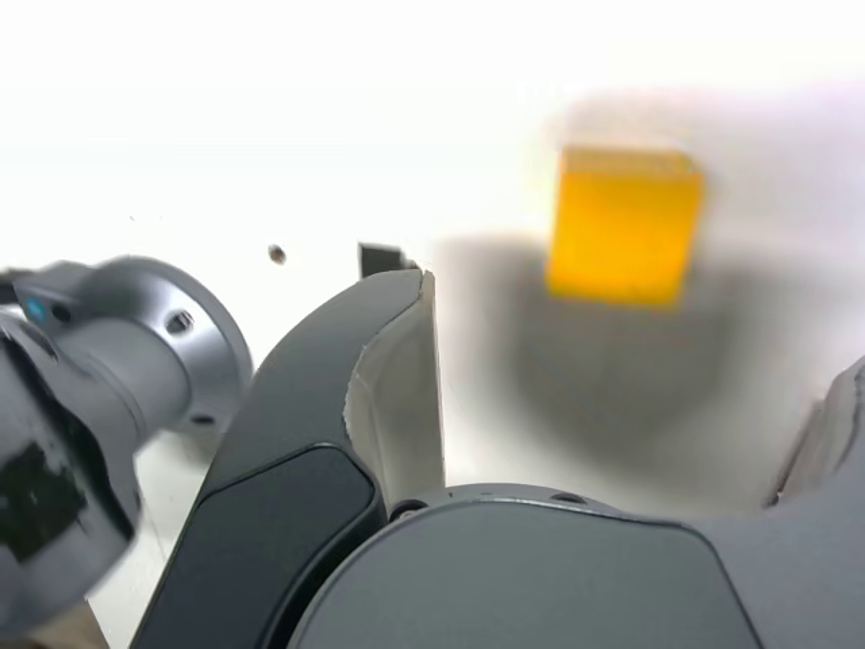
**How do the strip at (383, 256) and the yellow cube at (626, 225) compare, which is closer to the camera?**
yellow cube

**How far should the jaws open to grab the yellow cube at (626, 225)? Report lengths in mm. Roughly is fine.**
41

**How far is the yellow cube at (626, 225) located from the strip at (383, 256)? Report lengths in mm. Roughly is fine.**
105

